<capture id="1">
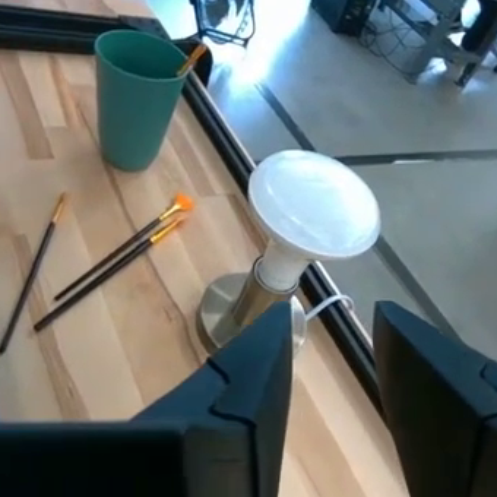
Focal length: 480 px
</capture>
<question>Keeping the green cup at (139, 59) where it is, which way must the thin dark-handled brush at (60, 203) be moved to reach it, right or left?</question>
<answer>Right.</answer>
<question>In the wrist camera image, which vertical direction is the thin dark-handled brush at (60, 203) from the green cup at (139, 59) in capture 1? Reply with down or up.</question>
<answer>Down.</answer>
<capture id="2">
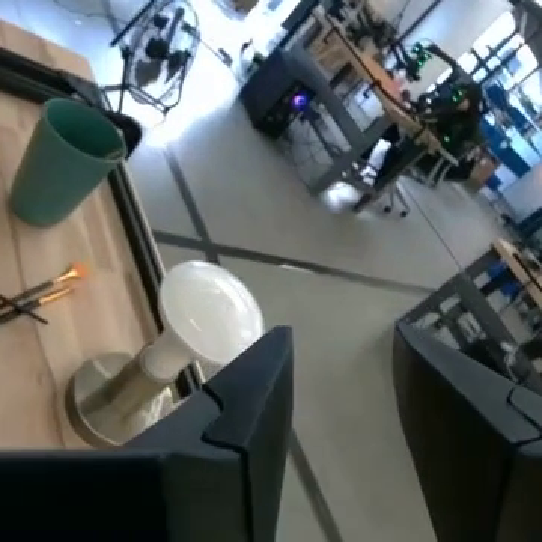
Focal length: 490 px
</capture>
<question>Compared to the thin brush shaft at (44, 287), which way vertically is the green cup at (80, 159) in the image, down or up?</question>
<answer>Up.</answer>
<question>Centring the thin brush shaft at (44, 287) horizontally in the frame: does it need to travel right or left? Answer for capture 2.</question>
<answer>Right.</answer>
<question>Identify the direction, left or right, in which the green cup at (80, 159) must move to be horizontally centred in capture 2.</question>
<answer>Right.</answer>
